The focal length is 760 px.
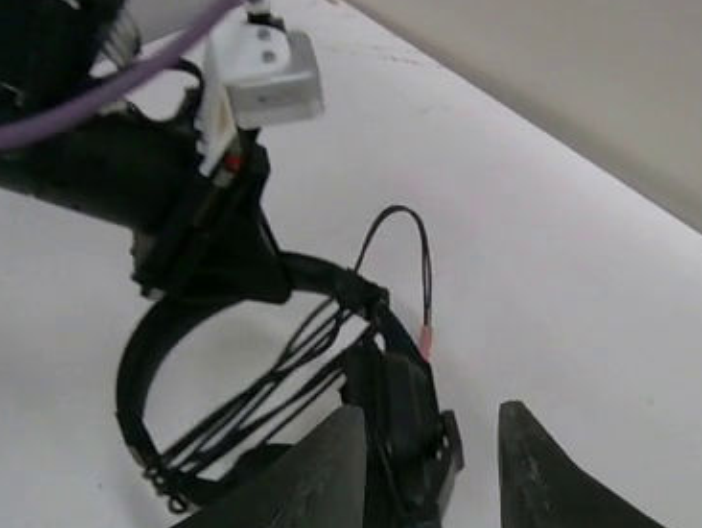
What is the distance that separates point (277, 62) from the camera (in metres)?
0.351

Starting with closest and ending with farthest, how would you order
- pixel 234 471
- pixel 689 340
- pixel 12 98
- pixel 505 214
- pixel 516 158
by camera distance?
pixel 12 98 < pixel 234 471 < pixel 689 340 < pixel 505 214 < pixel 516 158

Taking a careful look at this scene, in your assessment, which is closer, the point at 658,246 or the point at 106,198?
the point at 106,198

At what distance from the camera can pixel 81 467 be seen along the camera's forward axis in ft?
1.686

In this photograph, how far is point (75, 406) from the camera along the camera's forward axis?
54.9 centimetres

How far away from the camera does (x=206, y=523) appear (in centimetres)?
9.0

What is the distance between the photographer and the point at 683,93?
57.4cm

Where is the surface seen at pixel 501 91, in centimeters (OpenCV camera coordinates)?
(14.9, -17.0, 74.9)

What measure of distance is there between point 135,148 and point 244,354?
22.3 cm

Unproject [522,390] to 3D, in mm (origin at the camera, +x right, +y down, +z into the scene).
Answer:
(120, 88, 516)

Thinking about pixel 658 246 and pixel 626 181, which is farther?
pixel 626 181

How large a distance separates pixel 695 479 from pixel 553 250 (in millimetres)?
219

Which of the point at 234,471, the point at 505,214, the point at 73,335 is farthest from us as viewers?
the point at 505,214

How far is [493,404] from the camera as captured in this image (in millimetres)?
511

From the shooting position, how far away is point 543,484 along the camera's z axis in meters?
0.095

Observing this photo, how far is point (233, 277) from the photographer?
0.446 m

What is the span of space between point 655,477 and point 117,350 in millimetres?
390

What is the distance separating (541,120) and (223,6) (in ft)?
1.393

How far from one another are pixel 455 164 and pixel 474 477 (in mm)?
310

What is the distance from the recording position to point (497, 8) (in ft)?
2.305

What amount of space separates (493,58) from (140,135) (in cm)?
45.6

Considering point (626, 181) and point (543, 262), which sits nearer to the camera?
point (543, 262)

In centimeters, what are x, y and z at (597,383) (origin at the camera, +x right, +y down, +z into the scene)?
(17.3, 8.3, 51.3)
